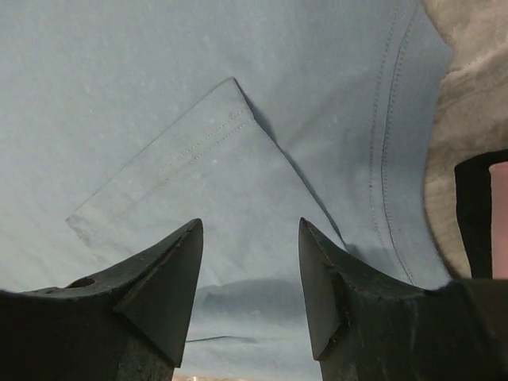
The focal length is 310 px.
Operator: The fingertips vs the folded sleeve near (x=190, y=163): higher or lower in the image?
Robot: lower
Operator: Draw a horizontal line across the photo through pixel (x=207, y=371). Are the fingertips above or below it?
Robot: above
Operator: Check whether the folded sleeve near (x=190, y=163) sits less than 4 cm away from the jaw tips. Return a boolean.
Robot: false
